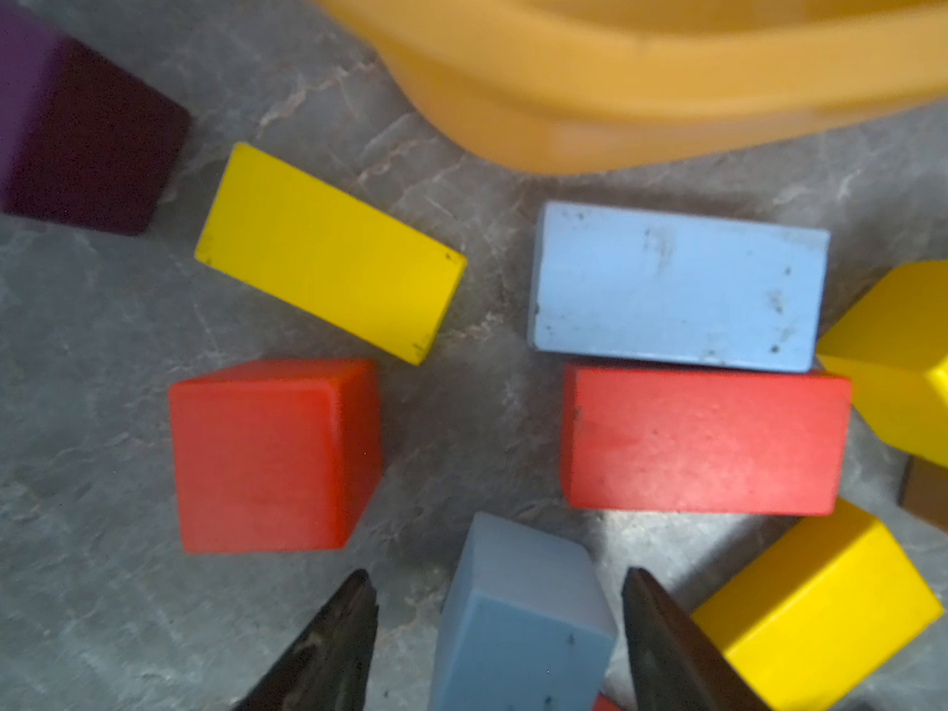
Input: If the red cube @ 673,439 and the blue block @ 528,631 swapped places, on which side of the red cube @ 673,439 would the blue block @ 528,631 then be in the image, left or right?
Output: Right
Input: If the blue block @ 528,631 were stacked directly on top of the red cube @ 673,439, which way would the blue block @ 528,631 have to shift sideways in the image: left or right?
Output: Right
